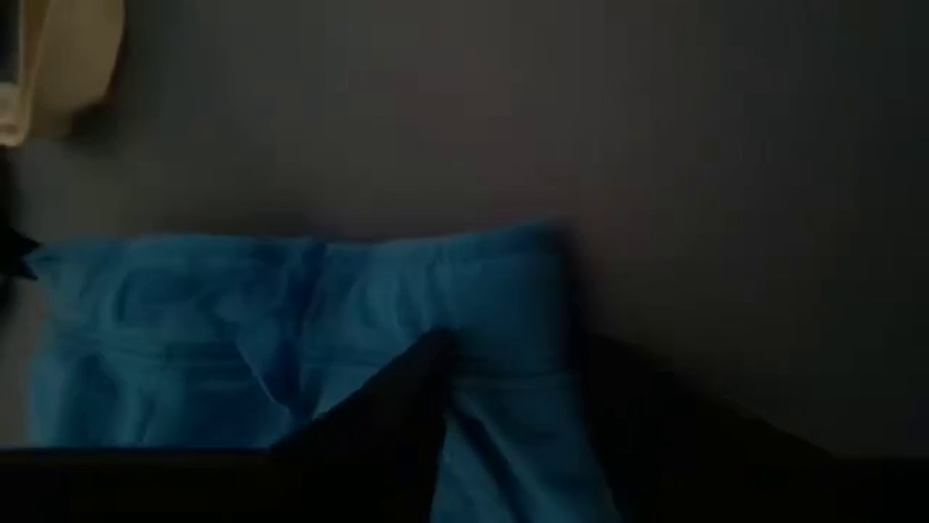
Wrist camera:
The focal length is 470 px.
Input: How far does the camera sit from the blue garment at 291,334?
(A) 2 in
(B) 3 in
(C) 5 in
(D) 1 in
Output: (C)
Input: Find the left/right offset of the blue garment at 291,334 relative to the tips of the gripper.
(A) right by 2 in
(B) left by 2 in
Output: (B)
